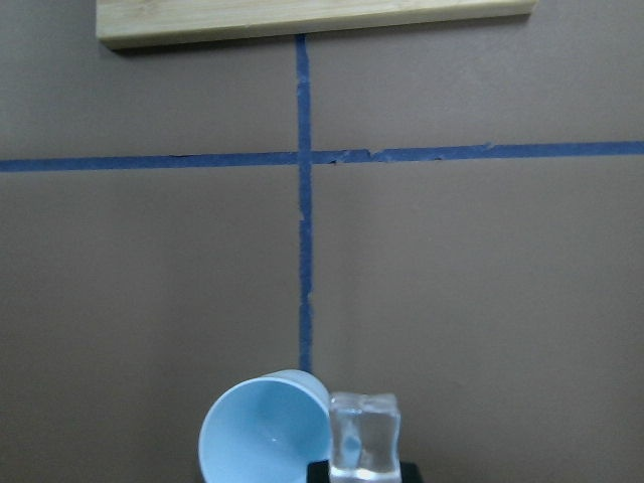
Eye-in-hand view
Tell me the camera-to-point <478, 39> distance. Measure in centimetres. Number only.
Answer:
34.8
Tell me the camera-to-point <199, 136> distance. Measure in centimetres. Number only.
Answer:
35.9
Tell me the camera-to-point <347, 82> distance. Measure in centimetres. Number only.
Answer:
35.3
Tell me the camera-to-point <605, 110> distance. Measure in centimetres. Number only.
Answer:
33.4
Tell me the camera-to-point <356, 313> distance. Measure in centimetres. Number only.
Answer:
33.6
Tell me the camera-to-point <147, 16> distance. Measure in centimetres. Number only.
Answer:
35.5
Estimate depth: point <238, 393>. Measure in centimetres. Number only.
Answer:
27.2
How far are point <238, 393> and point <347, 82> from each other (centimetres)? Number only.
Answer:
23.5
